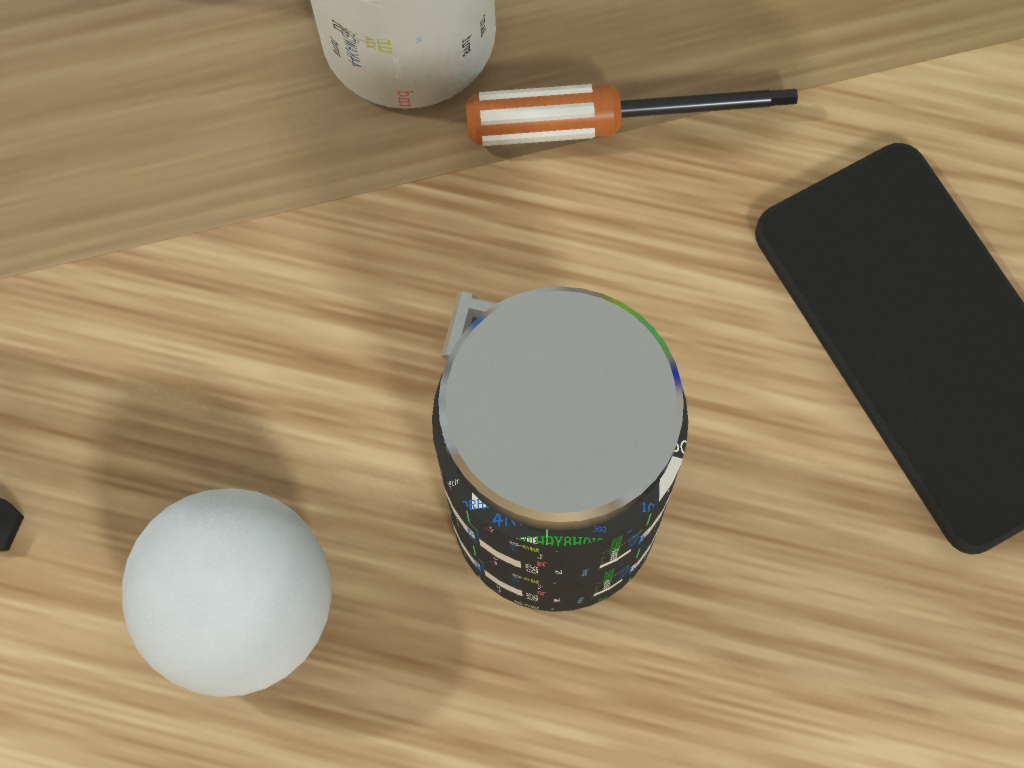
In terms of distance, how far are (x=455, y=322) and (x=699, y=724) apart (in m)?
0.16

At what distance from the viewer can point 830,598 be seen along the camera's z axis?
1.839ft

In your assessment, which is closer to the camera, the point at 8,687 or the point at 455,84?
the point at 8,687

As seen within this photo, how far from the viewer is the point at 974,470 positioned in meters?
0.56

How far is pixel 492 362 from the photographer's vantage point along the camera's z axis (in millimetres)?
439

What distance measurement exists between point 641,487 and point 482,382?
5.1 centimetres

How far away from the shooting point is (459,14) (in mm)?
560

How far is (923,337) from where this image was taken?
57.8cm

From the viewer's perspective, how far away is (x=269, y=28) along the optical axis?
2.053ft

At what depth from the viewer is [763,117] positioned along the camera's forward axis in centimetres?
61.3

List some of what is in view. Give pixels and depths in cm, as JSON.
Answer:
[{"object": "jar", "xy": [558, 445], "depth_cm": 43.2}, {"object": "ball", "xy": [226, 592], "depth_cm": 49.8}]

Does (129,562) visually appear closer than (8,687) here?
Yes

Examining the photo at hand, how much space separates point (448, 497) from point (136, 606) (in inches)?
4.18

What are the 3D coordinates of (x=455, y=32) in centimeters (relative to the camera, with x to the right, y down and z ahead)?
(-2.0, -12.2, 56.9)

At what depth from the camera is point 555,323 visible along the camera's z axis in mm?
441

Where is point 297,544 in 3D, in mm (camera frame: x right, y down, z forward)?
(-67, 50, 515)

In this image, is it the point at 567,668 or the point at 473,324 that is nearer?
the point at 473,324

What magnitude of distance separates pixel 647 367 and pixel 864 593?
0.550 ft
